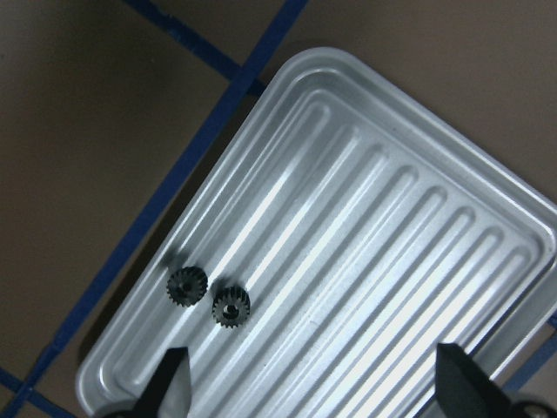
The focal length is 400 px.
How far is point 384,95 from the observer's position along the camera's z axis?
215 millimetres

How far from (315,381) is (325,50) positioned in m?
0.192

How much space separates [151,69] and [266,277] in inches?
5.24

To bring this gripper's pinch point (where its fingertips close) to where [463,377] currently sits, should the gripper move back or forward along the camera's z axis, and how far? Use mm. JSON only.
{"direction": "back", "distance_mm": 38}

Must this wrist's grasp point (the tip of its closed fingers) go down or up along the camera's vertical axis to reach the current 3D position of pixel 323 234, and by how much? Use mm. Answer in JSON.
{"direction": "up", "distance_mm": 43}

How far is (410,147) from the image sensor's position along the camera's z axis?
0.221 metres

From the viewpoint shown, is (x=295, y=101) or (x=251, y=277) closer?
(x=295, y=101)

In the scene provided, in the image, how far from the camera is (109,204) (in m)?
0.235

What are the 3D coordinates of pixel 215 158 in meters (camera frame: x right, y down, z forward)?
(-0.037, -0.029, 0.228)

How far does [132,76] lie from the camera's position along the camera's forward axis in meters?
0.222

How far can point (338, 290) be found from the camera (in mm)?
238

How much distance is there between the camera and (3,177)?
234 mm

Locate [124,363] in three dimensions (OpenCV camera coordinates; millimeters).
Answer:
(-96, 96, 250)

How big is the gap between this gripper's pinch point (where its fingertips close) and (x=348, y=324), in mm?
87

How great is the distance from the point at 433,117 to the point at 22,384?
0.297 metres

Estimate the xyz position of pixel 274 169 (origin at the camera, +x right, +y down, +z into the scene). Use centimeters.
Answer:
(-0.3, -2.2, 22.6)

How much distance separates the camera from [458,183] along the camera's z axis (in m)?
0.224

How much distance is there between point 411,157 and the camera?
222 mm

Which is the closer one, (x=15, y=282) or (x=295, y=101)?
(x=295, y=101)

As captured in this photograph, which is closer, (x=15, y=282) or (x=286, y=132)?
(x=286, y=132)

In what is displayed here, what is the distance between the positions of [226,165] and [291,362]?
126 mm

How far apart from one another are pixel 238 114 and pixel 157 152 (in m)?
0.051

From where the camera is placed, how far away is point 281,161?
0.225 meters

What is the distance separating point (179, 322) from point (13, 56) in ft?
0.582

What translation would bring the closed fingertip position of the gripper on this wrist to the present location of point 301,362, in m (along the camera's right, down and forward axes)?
(0.001, 0.036, 0.087)
